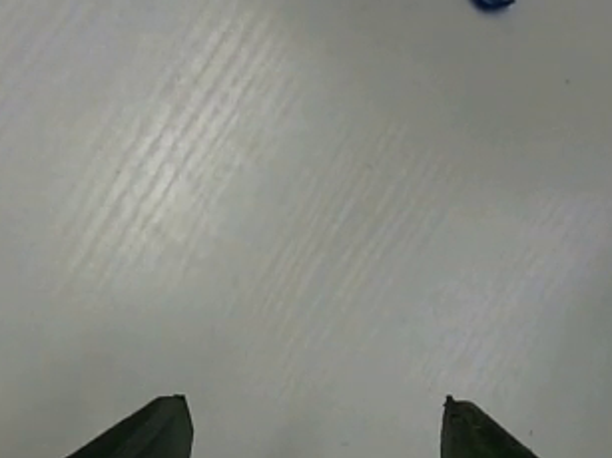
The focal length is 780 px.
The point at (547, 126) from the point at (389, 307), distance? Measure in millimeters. about 97 mm
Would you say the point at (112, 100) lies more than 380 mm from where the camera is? nope
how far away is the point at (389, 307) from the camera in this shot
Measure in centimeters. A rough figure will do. about 29 cm
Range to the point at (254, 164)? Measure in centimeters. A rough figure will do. about 28 cm
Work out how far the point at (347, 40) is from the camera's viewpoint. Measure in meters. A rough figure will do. about 0.29 m
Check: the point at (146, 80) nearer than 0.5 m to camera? yep
